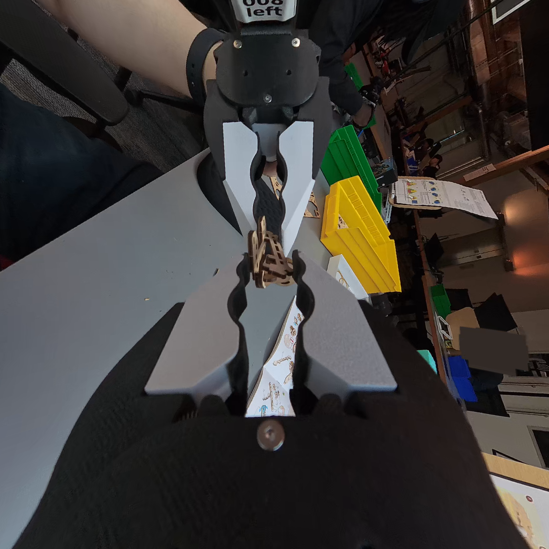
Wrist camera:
> Depth of the surface at x=507, y=62 from the viewer? Tell me briefly.
Looks like 446.1 centimetres.
> Give me the depth of the surface at x=306, y=40. Tell me briefly.
16.0 centimetres or so.
> How far is the surface at x=321, y=405 from where the picture was taken? Tell me briefly.
Somewhere near 5.9 centimetres.
